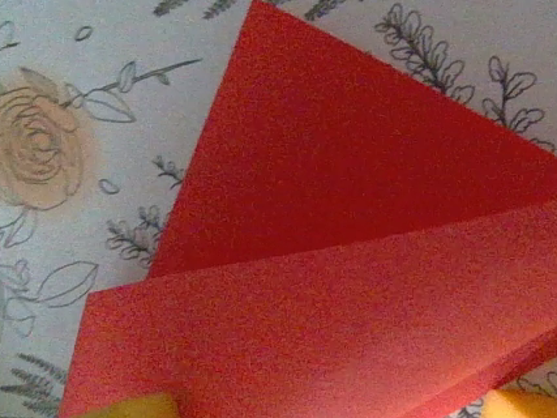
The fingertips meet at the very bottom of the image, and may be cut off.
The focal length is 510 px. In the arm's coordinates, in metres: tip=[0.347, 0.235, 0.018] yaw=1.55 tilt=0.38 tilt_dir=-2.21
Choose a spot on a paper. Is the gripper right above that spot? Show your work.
Paper: pixel (291, 342)
Where the gripper would land: (335, 415)
Error right in the image ≈ -0.006 m
Error up in the image ≈ 0.015 m
Image right, in the arm's axes = (cos(yaw), sin(yaw)) = (cos(1.55), sin(1.55)) = (0.021, 1.000)
Image up, in the arm's axes = (-sin(yaw), cos(yaw)) = (-1.000, 0.021)
Move = error right · image right + error up · image up = -0.006 · (0.021, 1.000) + 0.015 · (-1.000, 0.021) = (-0.015, -0.006) m
New position = tip + move = (0.347, 0.235) + (-0.015, -0.006) = (0.332, 0.229) m
Distance to move = √((-0.015)² + (-0.006)²) = 0.016 m
Lined up (within 0.02 m)? 0.016 < 0.02, so yes
